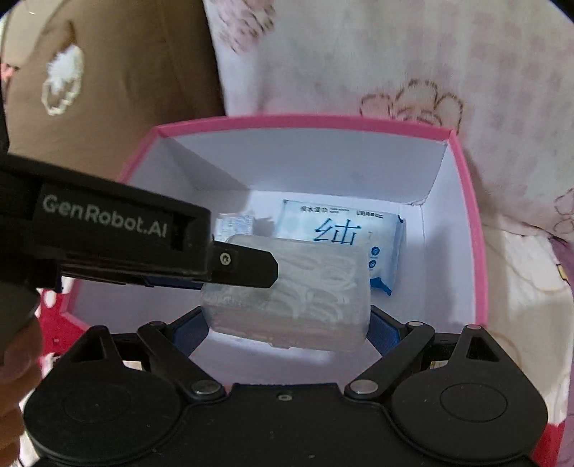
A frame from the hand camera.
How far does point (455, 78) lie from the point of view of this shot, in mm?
The depth is 144 millimetres.
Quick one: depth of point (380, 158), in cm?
It's roughly 21.5 centimetres from the lens.
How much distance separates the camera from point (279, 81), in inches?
8.0 inches from the camera.
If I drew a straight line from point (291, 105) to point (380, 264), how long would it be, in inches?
It comes to 6.5 inches.
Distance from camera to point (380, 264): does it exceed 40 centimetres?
nope
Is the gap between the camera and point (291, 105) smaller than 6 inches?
nope
